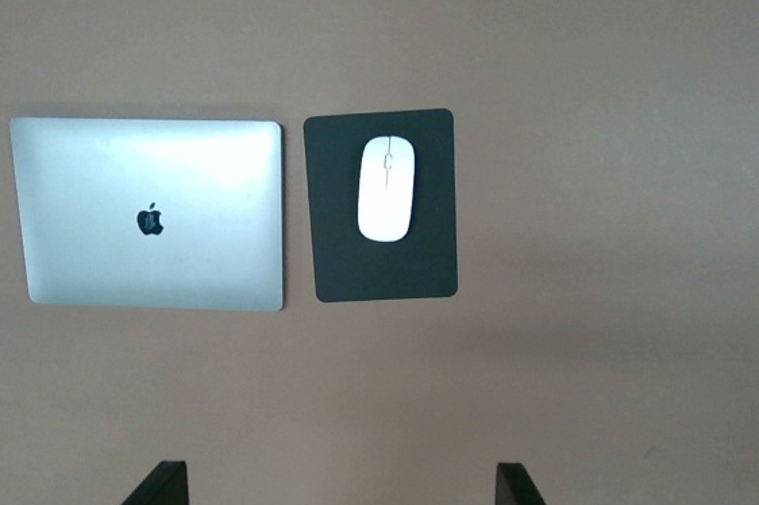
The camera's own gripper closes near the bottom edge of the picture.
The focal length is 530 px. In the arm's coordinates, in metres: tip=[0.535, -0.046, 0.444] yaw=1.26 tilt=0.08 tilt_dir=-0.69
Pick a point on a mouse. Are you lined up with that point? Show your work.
Mouse: pixel (386, 184)
Where the gripper would land: (377, 281)
Offset right in the image ≈ 0.012 m
Offset up in the image ≈ 0.109 m
Image right, in the arm's axes = (cos(yaw), sin(yaw)) = (cos(1.26), sin(1.26)) = (0.306, 0.952)
Image up, in the arm's axes = (-sin(yaw), cos(yaw)) = (-0.952, 0.306)
Move = offset right × image right + offset up × image up = 0.012 × (0.306, 0.952) + 0.109 × (-0.952, 0.306) = (-0.100, 0.045) m
Goal = tip + move = (0.535, -0.046) + (-0.100, 0.045) = (0.435, -0.001) m
Distance to move = √((-0.100)² + 0.045²) = 0.110 m
Lined up (within 0.02 m)? 0.110 ≥ 0.02, so no
